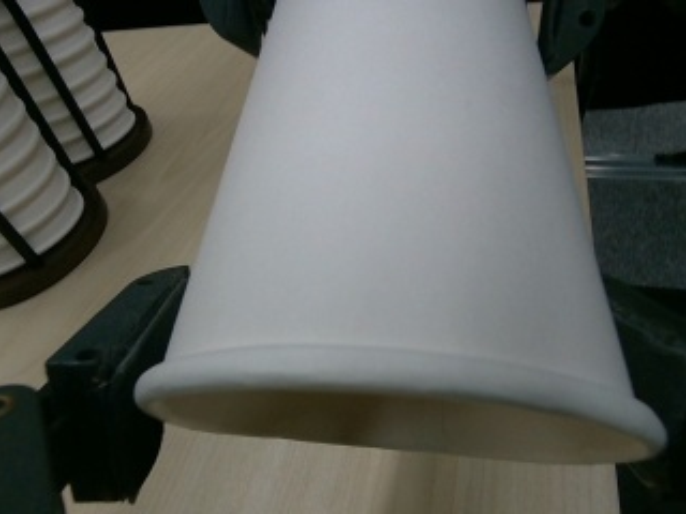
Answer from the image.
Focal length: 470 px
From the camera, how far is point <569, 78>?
31.9 cm
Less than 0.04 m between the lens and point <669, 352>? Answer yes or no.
No
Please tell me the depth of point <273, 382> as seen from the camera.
5.0 cm
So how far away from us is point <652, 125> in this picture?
113.5 cm
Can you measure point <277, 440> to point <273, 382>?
13.6 cm
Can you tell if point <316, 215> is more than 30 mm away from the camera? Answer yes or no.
Yes
